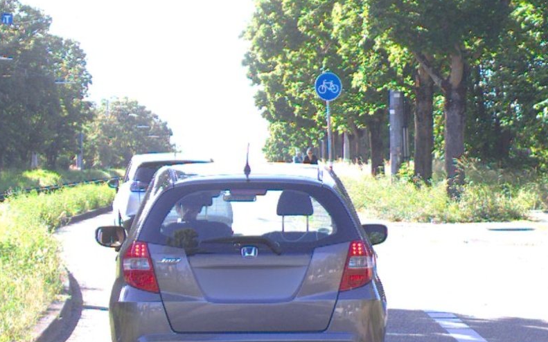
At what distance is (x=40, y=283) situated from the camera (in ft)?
72.5

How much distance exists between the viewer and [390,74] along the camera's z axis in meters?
62.6

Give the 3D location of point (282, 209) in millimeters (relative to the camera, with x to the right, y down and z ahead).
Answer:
(46, 218, 13437)

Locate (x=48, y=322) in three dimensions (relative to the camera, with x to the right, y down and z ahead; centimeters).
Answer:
(-188, 126, 1990)

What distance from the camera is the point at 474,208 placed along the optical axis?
50.2m

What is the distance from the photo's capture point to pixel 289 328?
43.7 feet

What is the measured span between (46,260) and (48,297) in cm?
428

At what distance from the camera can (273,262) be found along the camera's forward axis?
13294 millimetres

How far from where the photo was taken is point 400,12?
159ft

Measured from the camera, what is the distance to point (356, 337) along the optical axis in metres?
13.4

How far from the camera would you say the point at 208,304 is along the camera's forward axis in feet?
43.7

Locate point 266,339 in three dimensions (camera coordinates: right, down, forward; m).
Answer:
(-0.04, 0.94, 13.33)

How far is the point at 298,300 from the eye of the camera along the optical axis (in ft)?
43.8
